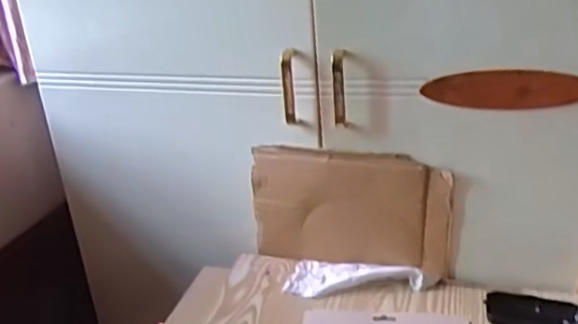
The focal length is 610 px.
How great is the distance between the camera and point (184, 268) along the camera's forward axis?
1183 millimetres

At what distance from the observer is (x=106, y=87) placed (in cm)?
107.7

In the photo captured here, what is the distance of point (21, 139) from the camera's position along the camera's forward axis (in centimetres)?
115.9

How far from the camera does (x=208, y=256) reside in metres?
1.199

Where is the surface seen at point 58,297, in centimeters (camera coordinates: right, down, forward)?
(-44.7, 26.3, 118.0)

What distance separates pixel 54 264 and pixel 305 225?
57.3cm

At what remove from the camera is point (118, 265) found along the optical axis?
3.738 feet

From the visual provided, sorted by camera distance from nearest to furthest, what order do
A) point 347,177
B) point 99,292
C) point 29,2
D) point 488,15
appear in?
1. point 488,15
2. point 347,177
3. point 29,2
4. point 99,292

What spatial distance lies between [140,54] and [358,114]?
1.678ft

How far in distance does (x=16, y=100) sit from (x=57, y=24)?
0.662ft

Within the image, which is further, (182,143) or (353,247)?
(182,143)

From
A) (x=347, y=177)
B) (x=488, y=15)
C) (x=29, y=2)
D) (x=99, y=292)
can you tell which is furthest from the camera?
(x=99, y=292)

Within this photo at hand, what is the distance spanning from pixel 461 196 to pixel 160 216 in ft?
1.949

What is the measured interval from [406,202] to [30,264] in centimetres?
73.5

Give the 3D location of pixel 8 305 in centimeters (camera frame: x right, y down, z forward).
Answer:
(-50.9, 26.2, 110.6)

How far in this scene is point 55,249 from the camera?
1.198 meters

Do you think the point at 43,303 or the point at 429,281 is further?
the point at 43,303

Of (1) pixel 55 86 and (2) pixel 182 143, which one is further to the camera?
(2) pixel 182 143

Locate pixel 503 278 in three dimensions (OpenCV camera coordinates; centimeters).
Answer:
(29.8, 16.2, 84.5)

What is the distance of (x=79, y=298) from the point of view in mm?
1203

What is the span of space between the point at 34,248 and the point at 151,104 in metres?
0.360

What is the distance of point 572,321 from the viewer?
738mm

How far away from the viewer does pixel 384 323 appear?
73.0 centimetres
